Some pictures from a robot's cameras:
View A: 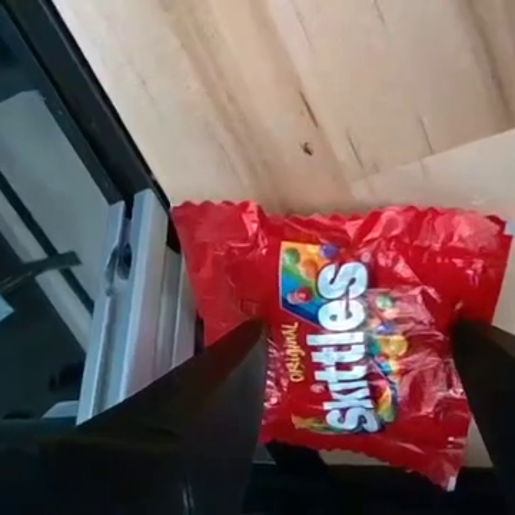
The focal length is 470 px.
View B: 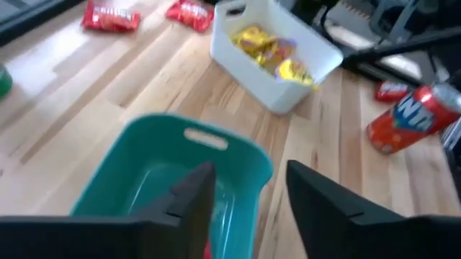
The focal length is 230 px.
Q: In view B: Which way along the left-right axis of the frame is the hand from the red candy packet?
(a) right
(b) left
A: (a) right
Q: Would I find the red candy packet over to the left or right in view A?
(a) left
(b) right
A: (b) right
